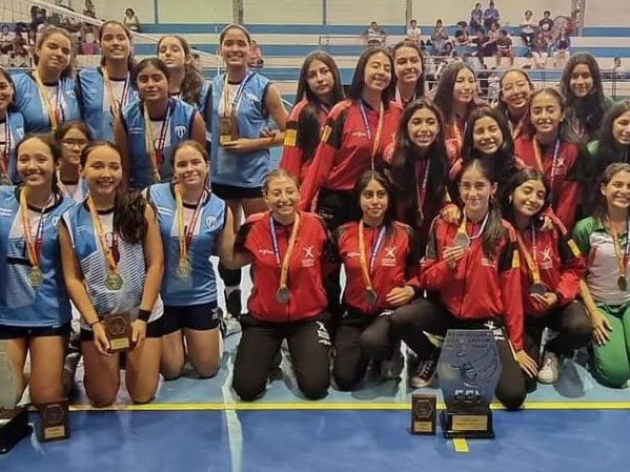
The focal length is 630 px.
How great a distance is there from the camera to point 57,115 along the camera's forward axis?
402 cm

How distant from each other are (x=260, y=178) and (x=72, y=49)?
58.7 inches

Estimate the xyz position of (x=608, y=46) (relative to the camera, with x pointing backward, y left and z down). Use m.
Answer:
(-19.33, -9.41, -6.07)

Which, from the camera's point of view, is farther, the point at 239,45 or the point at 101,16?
the point at 101,16

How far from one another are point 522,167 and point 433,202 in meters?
0.58

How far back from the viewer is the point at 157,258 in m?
3.54

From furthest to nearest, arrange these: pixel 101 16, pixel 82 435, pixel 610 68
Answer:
pixel 101 16
pixel 610 68
pixel 82 435

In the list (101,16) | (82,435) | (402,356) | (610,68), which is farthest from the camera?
(101,16)

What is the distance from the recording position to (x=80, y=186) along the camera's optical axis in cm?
394

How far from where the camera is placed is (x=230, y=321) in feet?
16.1

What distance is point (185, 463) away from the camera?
9.90 ft

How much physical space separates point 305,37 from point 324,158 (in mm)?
17258

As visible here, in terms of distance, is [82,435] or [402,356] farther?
[402,356]

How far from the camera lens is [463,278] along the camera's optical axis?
366cm

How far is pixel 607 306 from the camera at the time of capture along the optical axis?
3818 millimetres

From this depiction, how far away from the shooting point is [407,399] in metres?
3.57

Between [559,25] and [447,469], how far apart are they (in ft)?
59.9

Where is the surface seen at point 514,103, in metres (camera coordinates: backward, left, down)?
(-4.17, -1.36, -0.90)

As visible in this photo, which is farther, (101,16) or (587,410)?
(101,16)

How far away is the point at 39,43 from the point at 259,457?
9.51ft

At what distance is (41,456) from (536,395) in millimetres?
2592

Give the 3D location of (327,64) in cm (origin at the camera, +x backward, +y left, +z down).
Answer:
(-410, -9, -113)

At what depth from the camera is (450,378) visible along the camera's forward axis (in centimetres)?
317
